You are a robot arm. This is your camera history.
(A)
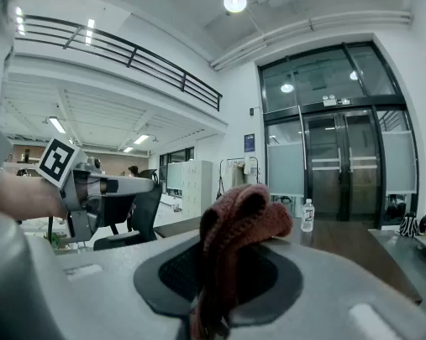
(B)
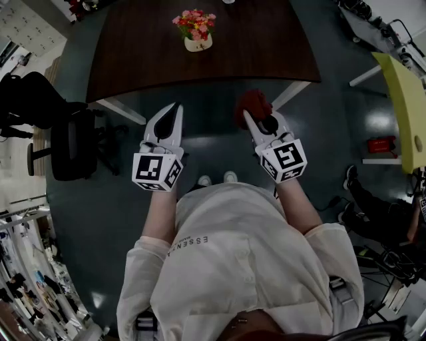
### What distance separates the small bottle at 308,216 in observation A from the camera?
2 feet.

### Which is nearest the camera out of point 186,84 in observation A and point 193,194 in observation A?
Point 186,84 in observation A.

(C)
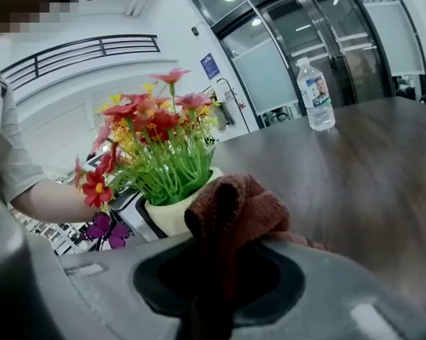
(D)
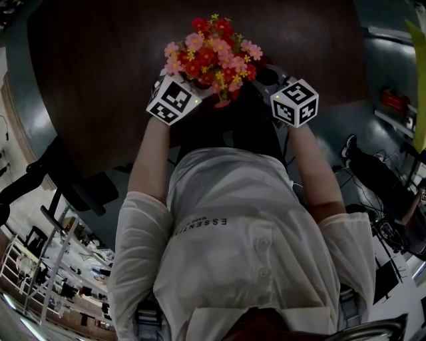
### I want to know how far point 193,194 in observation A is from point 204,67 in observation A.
13 feet.

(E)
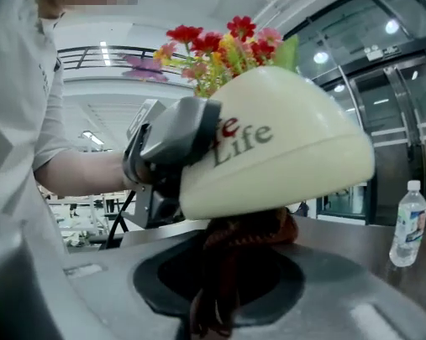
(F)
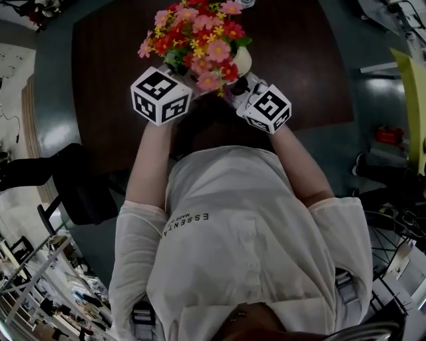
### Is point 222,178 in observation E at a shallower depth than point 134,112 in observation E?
Yes.

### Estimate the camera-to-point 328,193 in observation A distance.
6 feet.

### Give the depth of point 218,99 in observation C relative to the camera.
7 feet.

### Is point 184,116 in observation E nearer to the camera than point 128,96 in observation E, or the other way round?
Point 184,116 in observation E.

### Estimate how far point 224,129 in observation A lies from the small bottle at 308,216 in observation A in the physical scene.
10 feet.

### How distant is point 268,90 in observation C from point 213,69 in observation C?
4 feet.

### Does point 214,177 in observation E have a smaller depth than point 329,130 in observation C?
Yes.

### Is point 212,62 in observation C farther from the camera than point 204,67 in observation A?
No.

